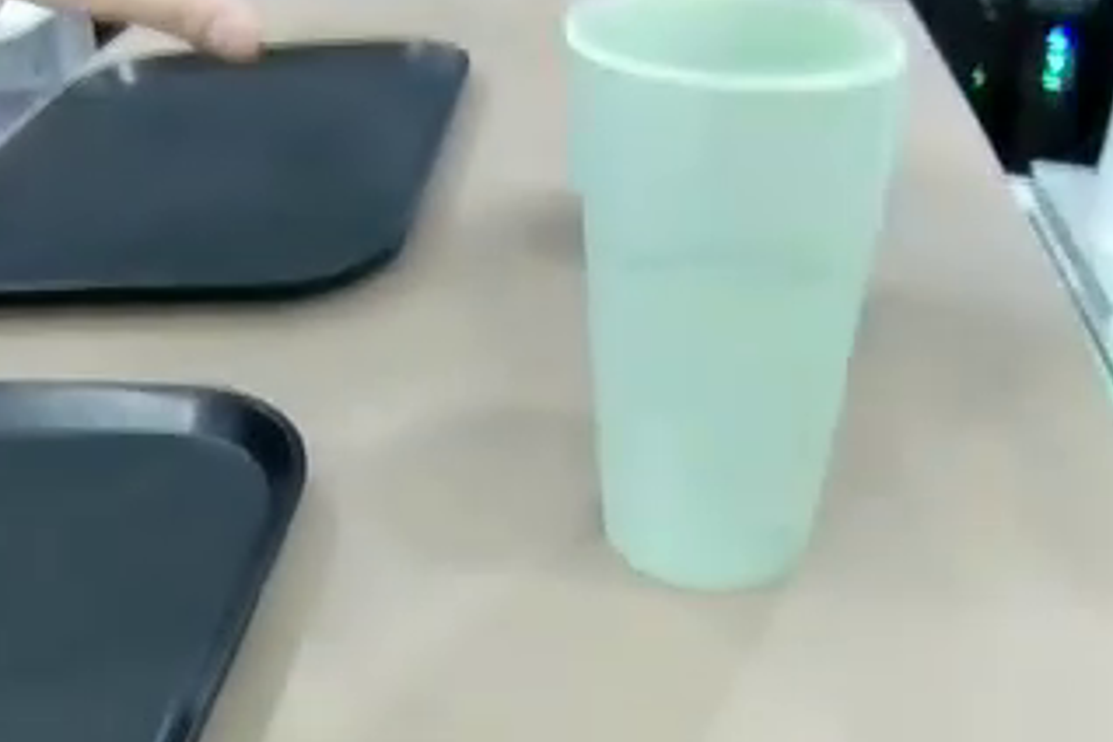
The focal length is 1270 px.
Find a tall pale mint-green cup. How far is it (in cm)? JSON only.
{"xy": [736, 106], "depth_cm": 27.2}
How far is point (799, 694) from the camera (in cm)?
34.0
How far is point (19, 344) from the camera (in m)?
0.530
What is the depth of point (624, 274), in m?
0.320
